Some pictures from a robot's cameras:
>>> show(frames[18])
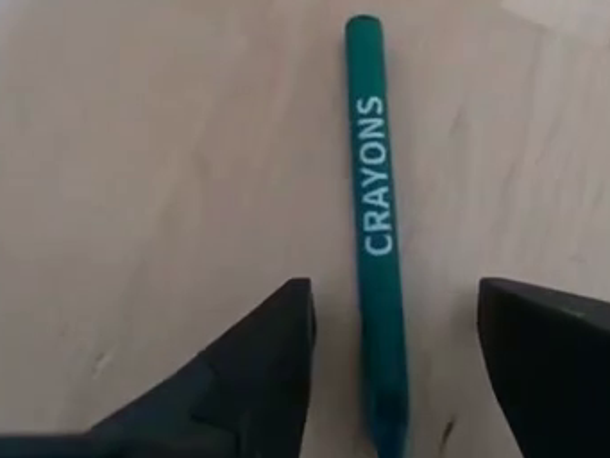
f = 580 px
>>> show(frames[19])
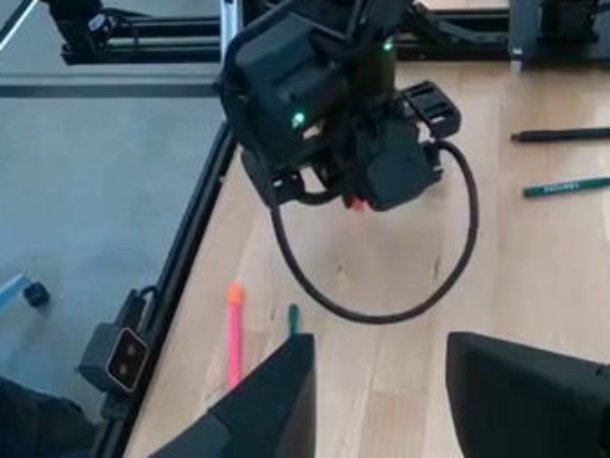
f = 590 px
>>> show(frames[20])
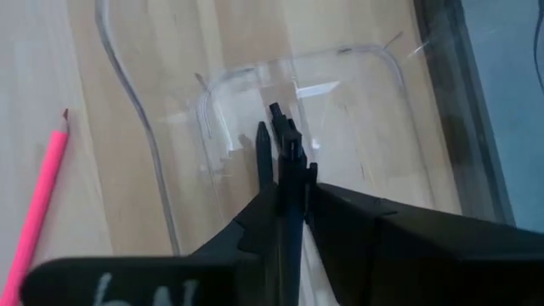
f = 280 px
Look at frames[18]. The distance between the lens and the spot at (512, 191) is 11 centimeters.
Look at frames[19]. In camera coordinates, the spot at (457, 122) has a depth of 49 centimeters.
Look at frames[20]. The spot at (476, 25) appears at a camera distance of 19 centimeters.
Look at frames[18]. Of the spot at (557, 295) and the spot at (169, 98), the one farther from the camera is the spot at (169, 98).
